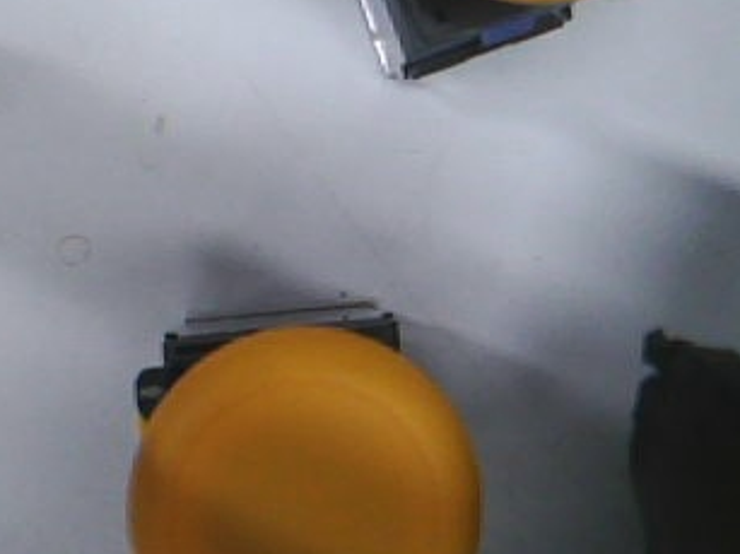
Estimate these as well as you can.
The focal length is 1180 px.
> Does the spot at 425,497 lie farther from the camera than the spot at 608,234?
no
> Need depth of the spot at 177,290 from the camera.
0.202 m
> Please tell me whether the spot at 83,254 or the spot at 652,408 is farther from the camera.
the spot at 83,254
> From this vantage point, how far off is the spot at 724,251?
0.212 m
